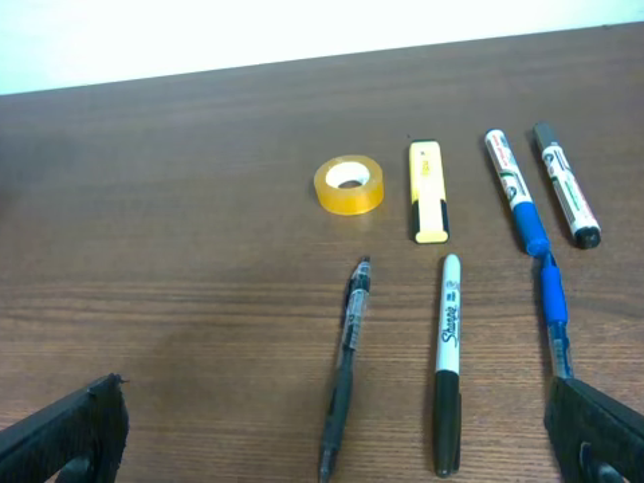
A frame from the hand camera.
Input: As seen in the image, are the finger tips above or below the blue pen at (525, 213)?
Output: below
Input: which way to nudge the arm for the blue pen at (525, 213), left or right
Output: right
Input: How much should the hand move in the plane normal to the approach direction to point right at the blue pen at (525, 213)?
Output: right: 12.4 cm; down: 3.6 cm
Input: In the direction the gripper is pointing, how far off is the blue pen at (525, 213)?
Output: approximately 20.6 cm
